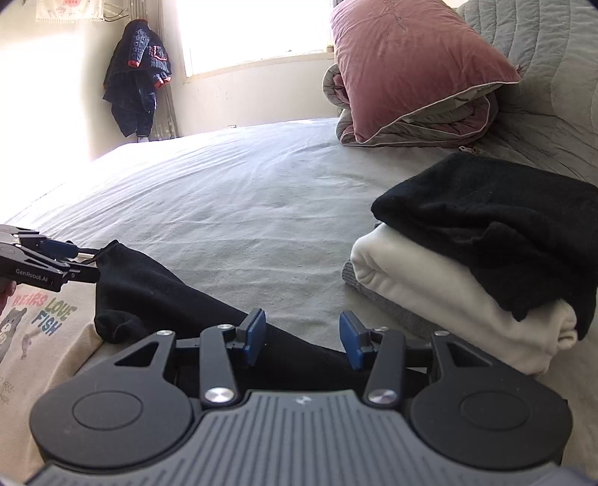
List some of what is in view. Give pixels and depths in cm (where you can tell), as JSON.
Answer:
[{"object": "black garment", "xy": [150, 295], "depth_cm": 24.4}, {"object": "dark jacket", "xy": [138, 79], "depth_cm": 178.8}, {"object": "beige printed shirt", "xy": [41, 337]}]

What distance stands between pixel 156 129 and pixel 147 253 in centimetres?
247.7

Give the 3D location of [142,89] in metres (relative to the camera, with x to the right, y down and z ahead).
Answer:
(-1.380, -1.382, 1.843)

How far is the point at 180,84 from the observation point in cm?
216.2

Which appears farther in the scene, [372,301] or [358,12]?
[358,12]

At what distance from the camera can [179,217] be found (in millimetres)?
453

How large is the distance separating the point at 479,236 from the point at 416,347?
0.253 feet

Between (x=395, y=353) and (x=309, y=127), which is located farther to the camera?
(x=309, y=127)

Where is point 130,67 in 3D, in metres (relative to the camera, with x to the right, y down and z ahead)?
(-1.476, -1.562, 1.689)

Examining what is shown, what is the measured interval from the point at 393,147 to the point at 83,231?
79.2cm

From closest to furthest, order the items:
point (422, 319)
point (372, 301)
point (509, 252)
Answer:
point (509, 252) < point (422, 319) < point (372, 301)

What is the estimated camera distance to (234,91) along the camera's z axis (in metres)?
2.180

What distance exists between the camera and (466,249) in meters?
0.135

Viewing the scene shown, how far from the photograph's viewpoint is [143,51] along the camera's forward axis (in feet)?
5.536

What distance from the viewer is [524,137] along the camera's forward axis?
49.3 cm

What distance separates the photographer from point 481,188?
17.5 cm

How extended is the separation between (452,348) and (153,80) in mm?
2708

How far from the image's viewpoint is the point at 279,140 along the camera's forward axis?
910mm
